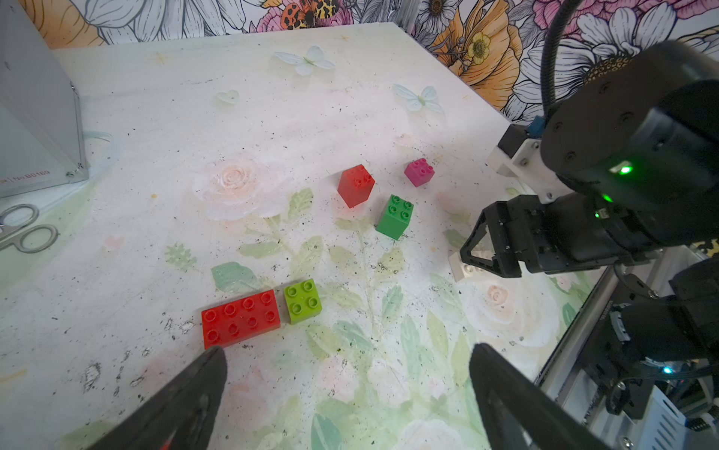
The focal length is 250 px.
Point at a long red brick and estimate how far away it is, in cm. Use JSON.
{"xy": [242, 317], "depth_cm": 22.6}
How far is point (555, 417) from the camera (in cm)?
6.2
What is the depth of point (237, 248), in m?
0.277
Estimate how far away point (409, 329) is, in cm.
27.1
